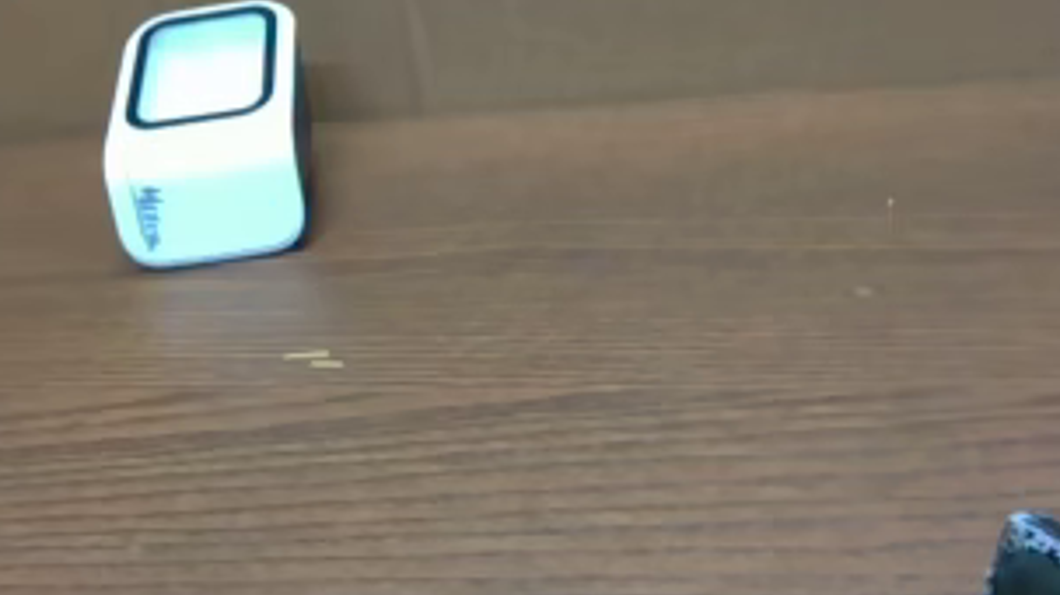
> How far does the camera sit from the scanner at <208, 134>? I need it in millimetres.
Maybe 523 mm.
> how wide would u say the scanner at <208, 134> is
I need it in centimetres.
My estimate is 9 cm.
